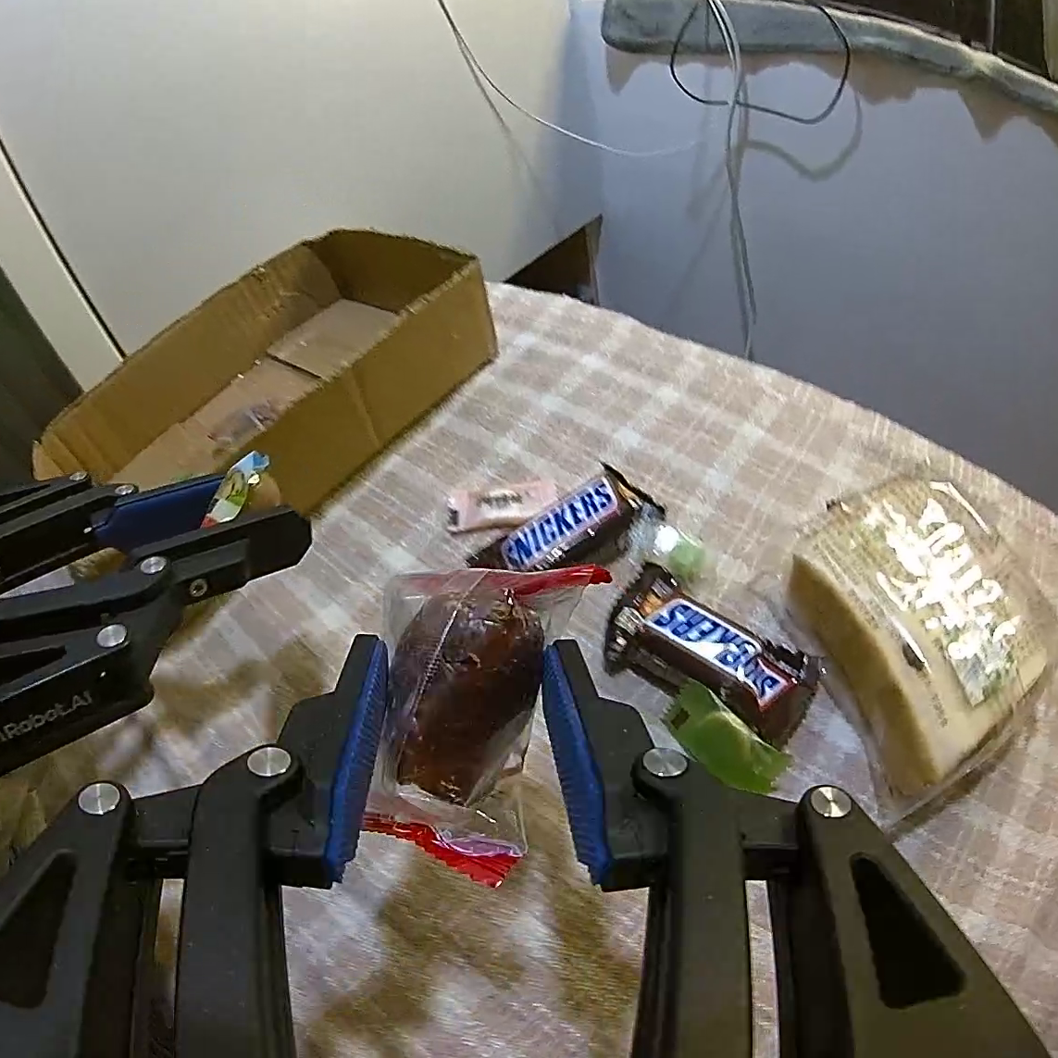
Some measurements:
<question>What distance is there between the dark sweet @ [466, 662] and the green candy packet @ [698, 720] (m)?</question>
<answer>roughly 0.106 metres</answer>
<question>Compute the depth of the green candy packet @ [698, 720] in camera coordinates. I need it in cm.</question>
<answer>Maybe 16.8 centimetres.</answer>
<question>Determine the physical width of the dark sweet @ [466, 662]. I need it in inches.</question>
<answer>1.2 inches or so.</answer>
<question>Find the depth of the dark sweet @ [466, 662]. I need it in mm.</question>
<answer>108 millimetres, roughly.</answer>
